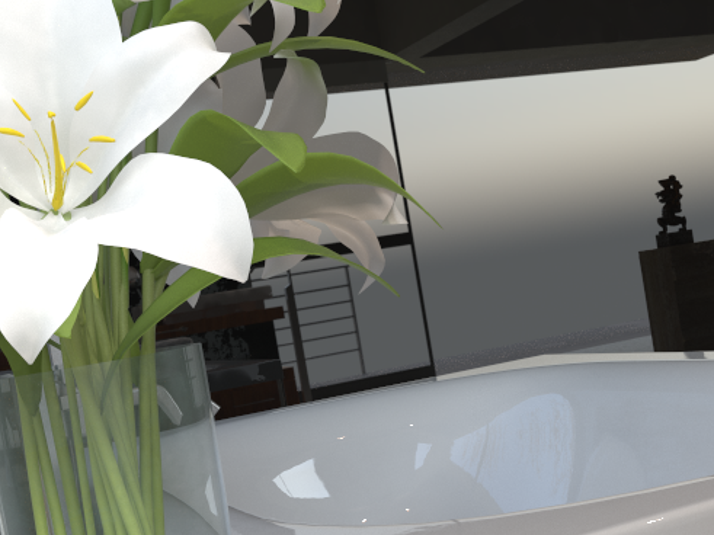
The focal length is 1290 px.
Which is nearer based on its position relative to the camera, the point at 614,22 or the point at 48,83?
the point at 48,83

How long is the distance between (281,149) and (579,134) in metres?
4.16

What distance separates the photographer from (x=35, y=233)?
25.7 inches

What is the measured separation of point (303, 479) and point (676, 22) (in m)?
2.87

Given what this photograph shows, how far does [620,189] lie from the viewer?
15.8 ft

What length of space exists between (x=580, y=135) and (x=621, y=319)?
2.30ft

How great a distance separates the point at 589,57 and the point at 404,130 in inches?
32.1

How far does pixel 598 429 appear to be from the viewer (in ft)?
8.87

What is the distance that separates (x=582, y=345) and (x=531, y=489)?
1946 mm

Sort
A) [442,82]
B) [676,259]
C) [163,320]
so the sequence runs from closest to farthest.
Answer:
[163,320], [442,82], [676,259]

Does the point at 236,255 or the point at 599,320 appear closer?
the point at 236,255

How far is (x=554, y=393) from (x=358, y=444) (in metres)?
0.46

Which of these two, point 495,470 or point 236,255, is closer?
point 236,255

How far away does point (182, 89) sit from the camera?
0.67 m

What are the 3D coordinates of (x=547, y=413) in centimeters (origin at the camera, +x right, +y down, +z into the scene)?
(43, 33, 286)

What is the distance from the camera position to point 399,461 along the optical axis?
2932mm

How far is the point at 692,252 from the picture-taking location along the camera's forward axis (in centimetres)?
490

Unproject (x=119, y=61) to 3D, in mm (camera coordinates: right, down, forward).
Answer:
(-119, -104, 676)

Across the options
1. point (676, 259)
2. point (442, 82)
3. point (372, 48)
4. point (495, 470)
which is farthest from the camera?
point (676, 259)

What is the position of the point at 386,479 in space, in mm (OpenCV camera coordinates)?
(66, 480, 2917)

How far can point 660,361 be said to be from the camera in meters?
2.62

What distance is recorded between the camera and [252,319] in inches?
169

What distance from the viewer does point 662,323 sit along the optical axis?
483 cm
